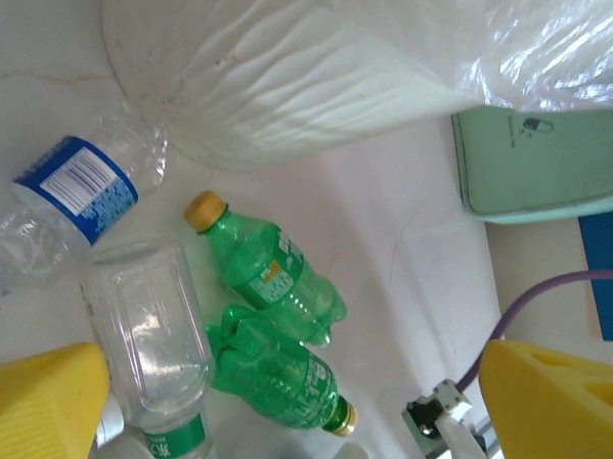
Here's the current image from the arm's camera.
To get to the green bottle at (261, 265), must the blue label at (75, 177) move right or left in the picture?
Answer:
Right.
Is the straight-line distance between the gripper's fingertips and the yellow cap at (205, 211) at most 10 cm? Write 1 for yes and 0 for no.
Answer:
0
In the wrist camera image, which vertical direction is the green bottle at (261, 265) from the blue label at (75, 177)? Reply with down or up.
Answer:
Down.
